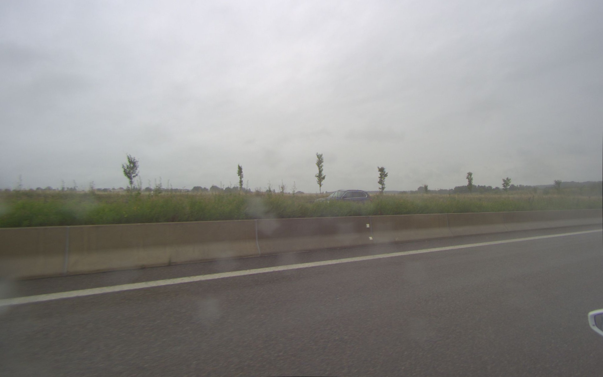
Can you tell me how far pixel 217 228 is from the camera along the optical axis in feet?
22.1

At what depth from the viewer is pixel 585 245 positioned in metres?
8.80

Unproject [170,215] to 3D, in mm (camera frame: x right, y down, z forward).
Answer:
(-2816, 495, 6540)

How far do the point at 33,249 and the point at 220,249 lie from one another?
3088 mm

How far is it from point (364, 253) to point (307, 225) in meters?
1.59

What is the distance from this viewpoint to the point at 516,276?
18.2 feet

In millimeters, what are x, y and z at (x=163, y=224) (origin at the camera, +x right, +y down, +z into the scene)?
(-2810, 639, 6188)

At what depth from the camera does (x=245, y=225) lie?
704cm

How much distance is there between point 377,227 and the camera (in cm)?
902

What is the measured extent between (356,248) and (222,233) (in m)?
3.50

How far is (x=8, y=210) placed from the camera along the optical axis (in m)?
5.28

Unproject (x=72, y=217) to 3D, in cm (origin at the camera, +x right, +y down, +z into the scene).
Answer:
(-440, 49, 589)

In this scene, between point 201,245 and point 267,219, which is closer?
point 201,245

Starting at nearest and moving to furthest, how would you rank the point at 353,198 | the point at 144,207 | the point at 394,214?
the point at 144,207
the point at 394,214
the point at 353,198

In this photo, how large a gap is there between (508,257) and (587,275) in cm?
157

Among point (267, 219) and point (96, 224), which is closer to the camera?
point (96, 224)

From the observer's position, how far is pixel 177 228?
20.8 feet

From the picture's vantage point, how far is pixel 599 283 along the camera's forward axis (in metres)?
5.16

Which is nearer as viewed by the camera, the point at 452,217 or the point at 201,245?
the point at 201,245

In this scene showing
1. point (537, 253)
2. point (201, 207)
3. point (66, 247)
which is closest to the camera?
point (66, 247)

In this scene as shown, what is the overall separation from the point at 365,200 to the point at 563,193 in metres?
14.0

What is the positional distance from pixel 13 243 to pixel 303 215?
585cm

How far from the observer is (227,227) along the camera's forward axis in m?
6.82
